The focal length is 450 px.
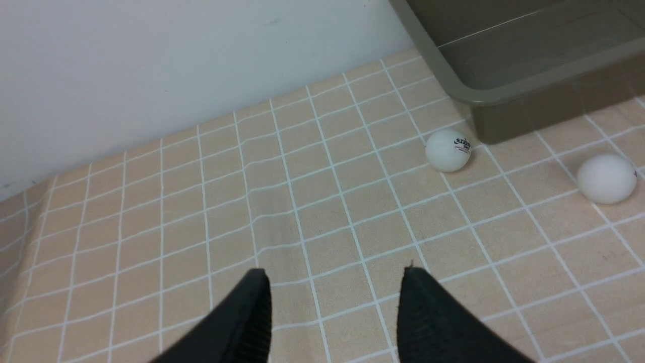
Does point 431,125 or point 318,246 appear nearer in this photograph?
point 318,246

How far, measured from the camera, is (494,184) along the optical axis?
402 mm

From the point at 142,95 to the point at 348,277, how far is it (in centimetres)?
33.1

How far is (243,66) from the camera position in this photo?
0.532 m

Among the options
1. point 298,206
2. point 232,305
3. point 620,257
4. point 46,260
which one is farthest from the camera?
point 46,260

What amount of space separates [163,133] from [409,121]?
30.9 centimetres

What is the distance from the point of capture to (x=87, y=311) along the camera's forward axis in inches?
16.86

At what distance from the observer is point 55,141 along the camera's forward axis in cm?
55.2

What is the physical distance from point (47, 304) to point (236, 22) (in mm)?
343

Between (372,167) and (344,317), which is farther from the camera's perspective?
(372,167)

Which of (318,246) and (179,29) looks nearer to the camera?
(318,246)

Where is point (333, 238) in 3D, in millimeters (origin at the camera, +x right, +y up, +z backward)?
(9, -46, -410)

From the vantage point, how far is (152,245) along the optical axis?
45.8 centimetres

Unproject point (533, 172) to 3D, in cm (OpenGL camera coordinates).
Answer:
(18.3, 1.3, -40.0)

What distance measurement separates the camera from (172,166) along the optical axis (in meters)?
0.525

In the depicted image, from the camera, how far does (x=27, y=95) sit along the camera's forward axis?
501mm

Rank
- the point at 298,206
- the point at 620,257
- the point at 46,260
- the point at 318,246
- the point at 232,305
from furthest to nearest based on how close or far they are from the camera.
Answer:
the point at 46,260 > the point at 298,206 > the point at 318,246 > the point at 620,257 > the point at 232,305

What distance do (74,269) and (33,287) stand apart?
0.144 ft

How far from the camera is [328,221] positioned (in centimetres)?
42.3

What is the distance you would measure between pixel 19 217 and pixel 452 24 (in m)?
0.557

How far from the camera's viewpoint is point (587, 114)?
1.389 ft

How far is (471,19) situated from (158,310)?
0.454 m

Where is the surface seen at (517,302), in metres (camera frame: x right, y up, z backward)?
(0.142, -0.084, -0.335)
